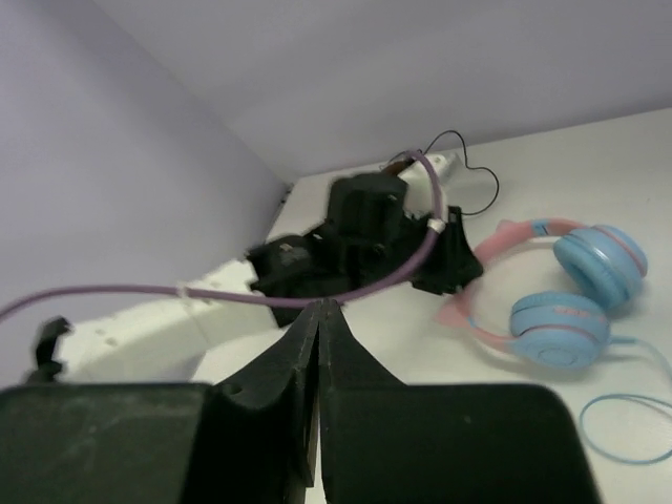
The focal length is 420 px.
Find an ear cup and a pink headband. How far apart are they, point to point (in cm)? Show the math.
Ear cup: at (559, 328), depth ≈ 38.4 cm
Pink headband: at (509, 235), depth ≈ 51.5 cm
Difference in the image plane ≈ 9.3 cm
Depth difference = 51.5 - 38.4 = 13.1 cm
Total distance = √(difference in the image plane² + depth difference²) = √(9.3² + 13.1²) = 16.1 cm
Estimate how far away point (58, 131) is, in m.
0.722
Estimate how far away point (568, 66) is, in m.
0.532
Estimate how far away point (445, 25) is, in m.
0.553
